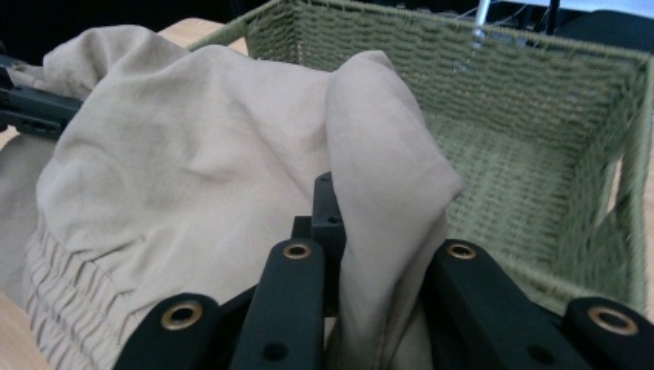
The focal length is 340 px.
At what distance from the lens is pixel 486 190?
336mm

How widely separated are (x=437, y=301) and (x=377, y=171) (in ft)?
0.103

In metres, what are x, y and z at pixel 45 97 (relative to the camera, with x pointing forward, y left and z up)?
(0.164, 0.138, 0.043)

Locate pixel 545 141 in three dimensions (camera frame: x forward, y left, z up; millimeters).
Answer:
(364, -239, 48)

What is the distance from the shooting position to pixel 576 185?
0.313 metres

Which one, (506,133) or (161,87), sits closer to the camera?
(161,87)

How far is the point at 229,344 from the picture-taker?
0.203 ft

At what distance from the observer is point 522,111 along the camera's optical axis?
1.175ft

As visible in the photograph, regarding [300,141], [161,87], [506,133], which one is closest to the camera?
[300,141]

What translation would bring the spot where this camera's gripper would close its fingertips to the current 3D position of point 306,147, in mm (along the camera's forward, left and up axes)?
(1, 16, 19)

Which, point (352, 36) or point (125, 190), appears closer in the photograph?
point (125, 190)

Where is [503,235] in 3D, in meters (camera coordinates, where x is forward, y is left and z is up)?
(0.300, -0.159, -0.045)

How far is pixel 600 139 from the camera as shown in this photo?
0.301 m

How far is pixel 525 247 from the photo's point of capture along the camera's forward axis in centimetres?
29.1

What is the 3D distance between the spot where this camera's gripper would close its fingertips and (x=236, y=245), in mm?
42

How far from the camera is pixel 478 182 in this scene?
0.343m

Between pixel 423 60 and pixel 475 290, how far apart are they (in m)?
0.370

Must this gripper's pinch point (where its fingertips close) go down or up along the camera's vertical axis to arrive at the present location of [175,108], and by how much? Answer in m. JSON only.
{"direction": "up", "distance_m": 0.039}

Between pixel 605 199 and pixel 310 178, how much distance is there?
9.59 inches

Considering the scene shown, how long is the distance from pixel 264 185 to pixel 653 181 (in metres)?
0.411

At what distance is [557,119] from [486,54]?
99mm

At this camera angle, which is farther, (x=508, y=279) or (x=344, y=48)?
(x=344, y=48)

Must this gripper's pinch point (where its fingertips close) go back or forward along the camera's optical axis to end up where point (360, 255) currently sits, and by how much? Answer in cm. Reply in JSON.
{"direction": "back", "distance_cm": 4.1}

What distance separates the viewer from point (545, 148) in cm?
36.8

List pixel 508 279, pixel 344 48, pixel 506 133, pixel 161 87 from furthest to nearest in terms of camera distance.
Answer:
pixel 344 48 → pixel 506 133 → pixel 161 87 → pixel 508 279

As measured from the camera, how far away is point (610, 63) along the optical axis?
0.292 metres

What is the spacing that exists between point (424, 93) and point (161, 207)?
0.343 meters
